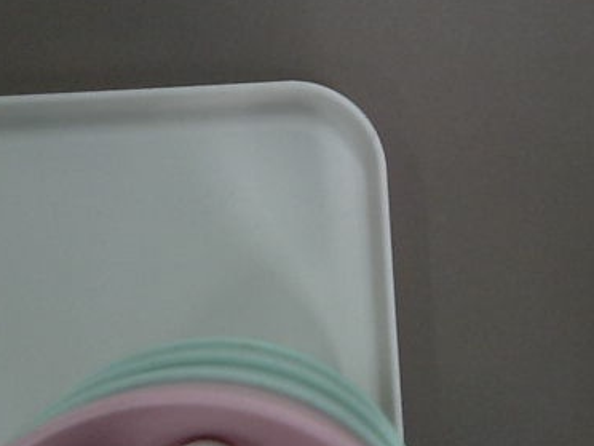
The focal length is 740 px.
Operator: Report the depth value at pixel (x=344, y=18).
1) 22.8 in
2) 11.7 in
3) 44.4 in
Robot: 2
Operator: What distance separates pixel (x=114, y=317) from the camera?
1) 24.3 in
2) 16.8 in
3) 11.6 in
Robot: 3
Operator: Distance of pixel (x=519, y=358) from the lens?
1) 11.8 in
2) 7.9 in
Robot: 1
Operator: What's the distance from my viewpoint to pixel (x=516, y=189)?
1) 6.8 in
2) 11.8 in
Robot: 2
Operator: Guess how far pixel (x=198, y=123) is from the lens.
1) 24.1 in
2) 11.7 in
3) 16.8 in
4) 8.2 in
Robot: 2
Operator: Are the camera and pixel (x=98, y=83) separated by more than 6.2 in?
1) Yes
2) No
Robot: 1
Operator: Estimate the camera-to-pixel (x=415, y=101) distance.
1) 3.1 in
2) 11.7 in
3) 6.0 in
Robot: 2
